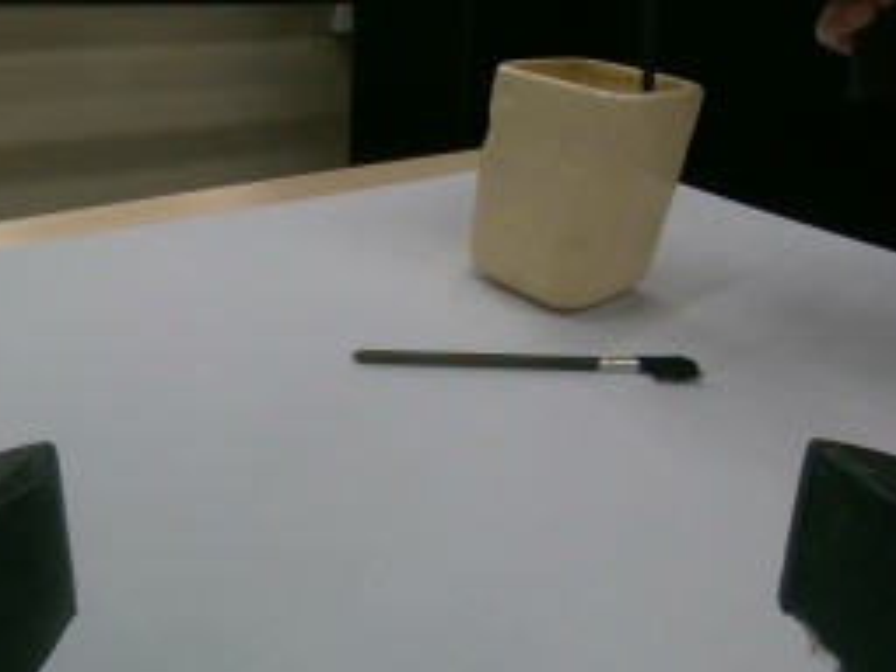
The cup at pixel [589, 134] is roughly 0.097 metres across.
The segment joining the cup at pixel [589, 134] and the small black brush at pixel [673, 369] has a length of 0.114 metres.
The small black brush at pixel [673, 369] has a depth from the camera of 0.348 metres.
